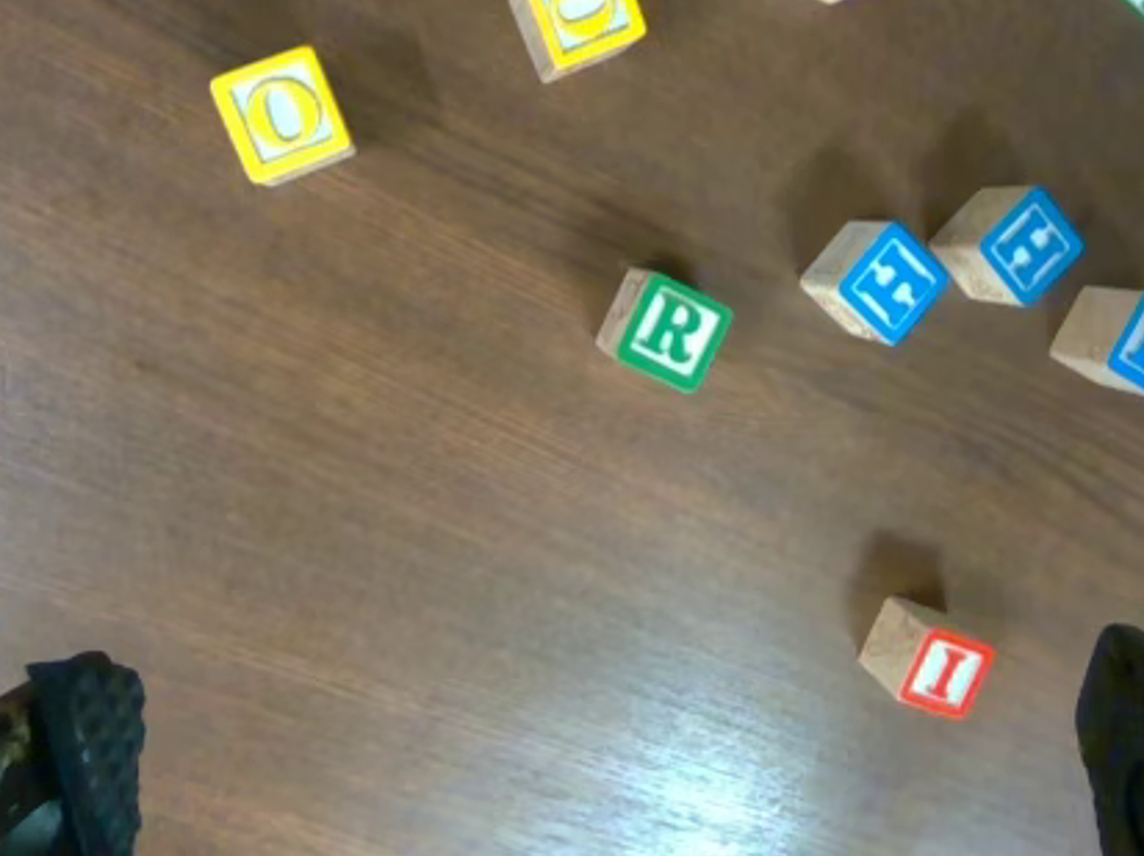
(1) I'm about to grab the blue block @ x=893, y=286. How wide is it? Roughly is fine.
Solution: 0.03 meters
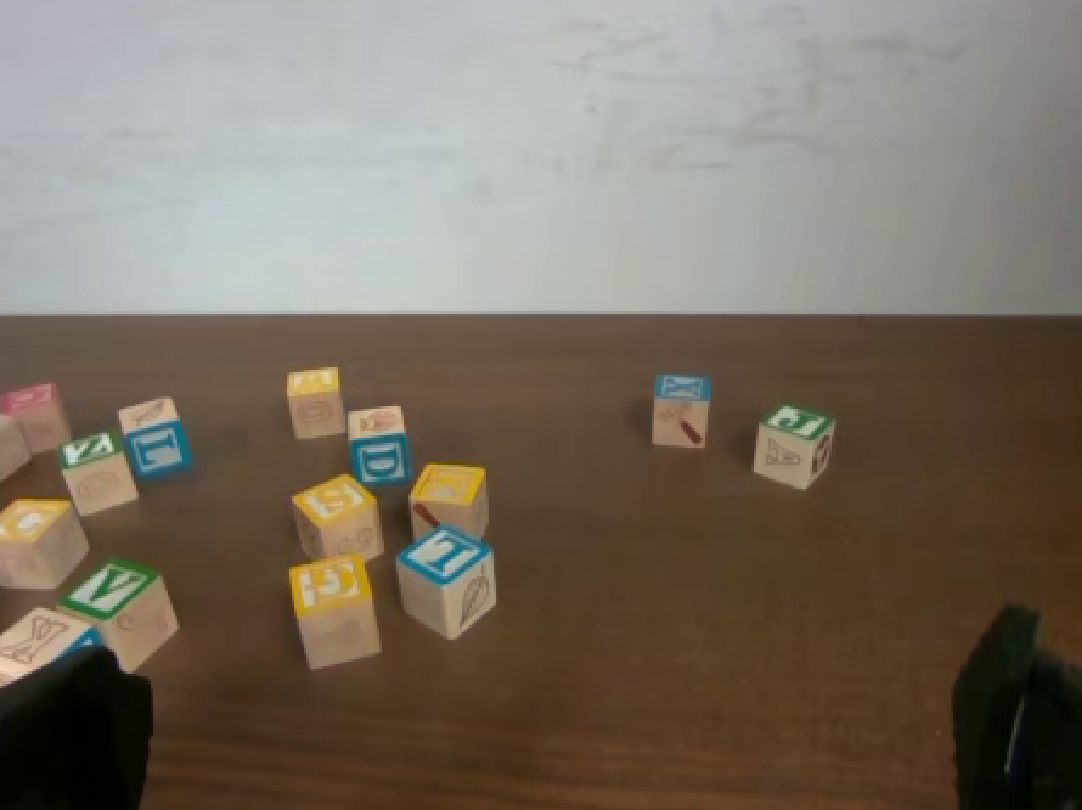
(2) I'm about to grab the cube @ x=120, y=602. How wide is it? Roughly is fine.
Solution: 0.04 meters
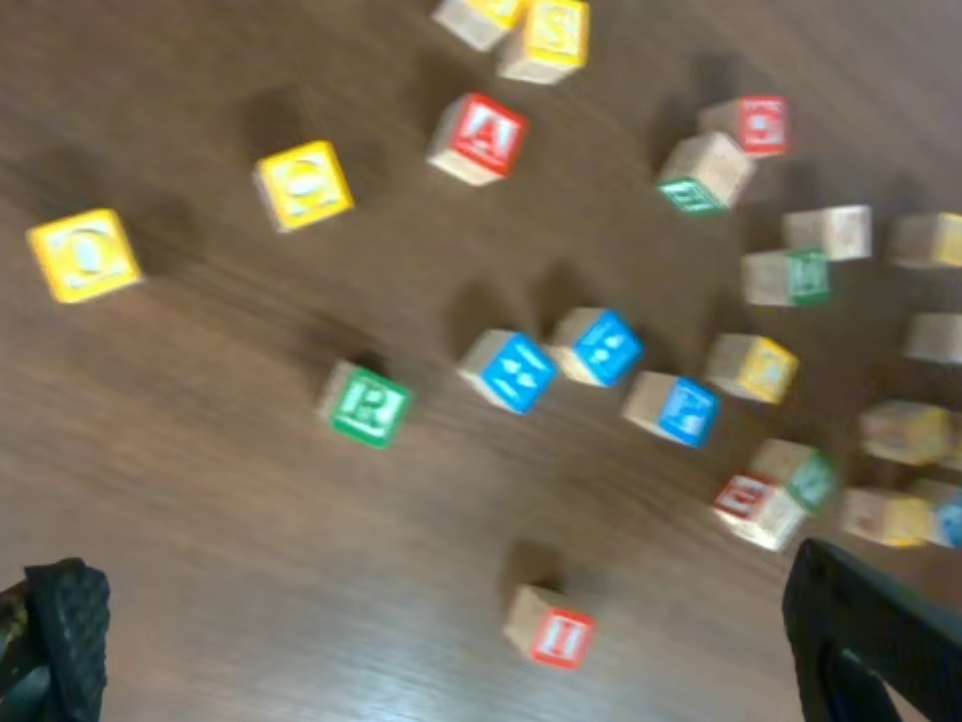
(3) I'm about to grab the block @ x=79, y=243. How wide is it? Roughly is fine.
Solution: 0.03 meters
